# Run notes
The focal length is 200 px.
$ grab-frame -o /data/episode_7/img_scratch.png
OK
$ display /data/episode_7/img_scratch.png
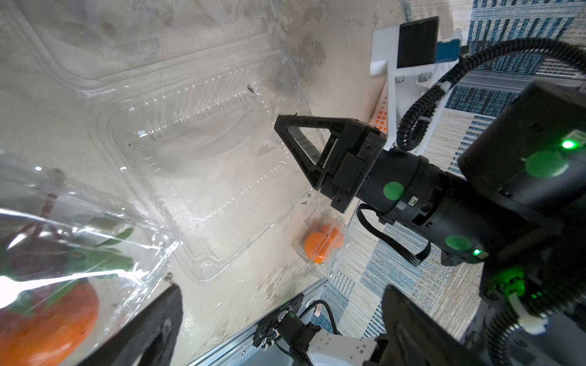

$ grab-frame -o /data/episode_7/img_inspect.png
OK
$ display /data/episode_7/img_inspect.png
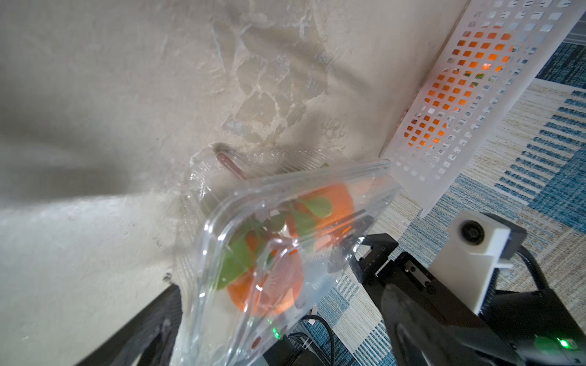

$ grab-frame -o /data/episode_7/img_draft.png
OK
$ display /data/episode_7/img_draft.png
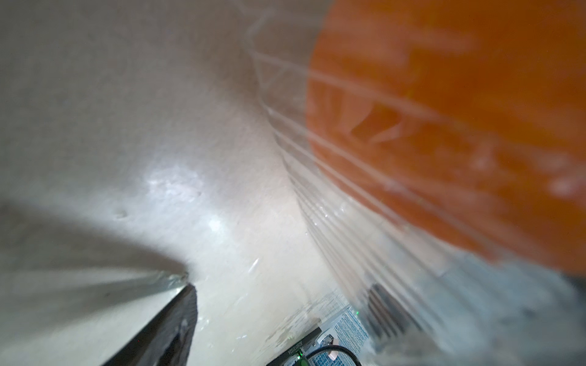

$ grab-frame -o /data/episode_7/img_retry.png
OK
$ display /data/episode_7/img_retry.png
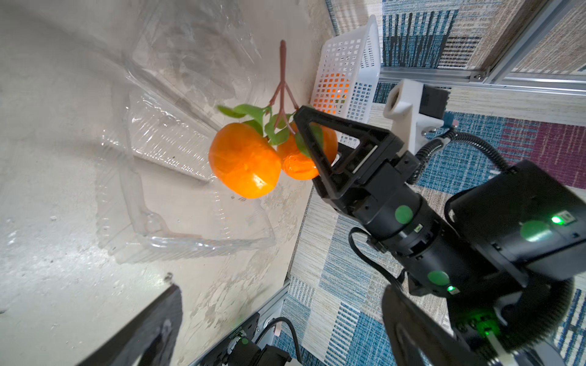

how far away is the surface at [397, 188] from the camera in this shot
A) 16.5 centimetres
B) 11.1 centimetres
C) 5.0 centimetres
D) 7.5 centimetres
A
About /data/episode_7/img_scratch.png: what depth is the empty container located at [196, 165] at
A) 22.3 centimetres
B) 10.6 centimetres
A
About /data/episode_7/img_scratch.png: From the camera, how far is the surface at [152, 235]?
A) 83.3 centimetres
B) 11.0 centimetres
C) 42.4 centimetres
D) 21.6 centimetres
D
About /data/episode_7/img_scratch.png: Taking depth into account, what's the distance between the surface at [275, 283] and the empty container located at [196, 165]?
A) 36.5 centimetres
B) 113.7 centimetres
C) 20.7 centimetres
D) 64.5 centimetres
A
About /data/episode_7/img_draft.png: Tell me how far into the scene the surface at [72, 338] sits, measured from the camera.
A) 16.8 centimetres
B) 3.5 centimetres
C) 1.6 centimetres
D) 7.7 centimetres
D
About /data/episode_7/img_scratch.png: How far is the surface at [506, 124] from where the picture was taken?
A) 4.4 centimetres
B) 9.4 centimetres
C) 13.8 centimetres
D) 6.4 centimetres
C
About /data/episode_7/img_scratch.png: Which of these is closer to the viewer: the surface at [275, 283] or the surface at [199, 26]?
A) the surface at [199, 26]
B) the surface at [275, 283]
A
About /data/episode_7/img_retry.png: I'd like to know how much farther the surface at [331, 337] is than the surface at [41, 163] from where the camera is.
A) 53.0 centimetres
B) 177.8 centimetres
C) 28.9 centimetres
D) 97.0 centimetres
A
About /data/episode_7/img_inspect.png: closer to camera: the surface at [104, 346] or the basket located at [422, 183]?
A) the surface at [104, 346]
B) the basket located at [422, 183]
A
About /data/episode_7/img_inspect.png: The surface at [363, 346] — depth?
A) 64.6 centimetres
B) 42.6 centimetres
A
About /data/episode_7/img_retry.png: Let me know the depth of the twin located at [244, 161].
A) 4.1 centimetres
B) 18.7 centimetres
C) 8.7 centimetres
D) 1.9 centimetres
B
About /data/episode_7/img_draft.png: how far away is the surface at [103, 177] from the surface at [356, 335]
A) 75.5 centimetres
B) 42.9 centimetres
A
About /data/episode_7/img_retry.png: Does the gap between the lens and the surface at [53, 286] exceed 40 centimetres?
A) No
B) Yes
A
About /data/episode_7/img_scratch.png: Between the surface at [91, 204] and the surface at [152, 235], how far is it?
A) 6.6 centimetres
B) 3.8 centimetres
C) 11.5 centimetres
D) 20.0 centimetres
A
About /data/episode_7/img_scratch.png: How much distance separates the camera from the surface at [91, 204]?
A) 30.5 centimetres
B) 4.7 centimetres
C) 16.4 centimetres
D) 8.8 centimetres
C
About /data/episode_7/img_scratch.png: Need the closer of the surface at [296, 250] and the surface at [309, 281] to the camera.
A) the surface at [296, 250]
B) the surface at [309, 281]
A
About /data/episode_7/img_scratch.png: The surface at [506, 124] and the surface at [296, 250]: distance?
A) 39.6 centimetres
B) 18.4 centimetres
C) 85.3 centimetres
A
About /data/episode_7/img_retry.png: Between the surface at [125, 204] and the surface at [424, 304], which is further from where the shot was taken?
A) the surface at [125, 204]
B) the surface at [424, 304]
B
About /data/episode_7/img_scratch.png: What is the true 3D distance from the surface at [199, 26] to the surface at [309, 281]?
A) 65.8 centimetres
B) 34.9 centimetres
A
